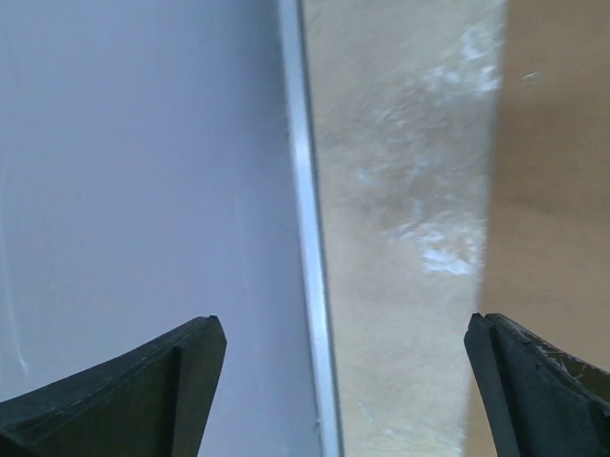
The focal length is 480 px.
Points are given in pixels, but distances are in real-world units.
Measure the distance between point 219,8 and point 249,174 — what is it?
79mm

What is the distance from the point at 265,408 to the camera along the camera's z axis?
0.923ft

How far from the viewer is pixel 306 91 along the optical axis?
0.743ft

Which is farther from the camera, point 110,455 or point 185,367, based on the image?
point 185,367

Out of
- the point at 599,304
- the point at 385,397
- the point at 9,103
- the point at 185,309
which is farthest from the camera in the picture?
the point at 385,397

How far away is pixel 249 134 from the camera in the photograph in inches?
9.87

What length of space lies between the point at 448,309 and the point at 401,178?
2.55 inches

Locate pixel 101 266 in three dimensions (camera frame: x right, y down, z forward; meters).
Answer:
(-0.074, 0.014, 0.188)

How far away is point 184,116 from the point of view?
21.9 centimetres

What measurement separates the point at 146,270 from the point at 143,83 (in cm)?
7.5

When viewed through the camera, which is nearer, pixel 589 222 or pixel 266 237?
pixel 589 222

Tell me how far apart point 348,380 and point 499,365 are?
0.479 feet

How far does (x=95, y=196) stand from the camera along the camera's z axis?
18.5 cm

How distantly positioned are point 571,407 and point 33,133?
17.1 centimetres

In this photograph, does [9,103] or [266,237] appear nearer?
[9,103]

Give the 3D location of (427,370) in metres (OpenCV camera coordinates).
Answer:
(0.061, 0.071, 0.229)

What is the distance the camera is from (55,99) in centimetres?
17.1

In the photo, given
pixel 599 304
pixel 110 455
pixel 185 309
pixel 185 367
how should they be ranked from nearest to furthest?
1. pixel 110 455
2. pixel 185 367
3. pixel 599 304
4. pixel 185 309

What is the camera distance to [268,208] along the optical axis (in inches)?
10.25

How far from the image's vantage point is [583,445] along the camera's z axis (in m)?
0.07

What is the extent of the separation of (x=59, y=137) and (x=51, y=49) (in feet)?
0.09

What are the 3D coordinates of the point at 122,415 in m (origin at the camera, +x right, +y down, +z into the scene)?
(-0.033, 0.035, 0.093)

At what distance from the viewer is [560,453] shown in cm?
8.0
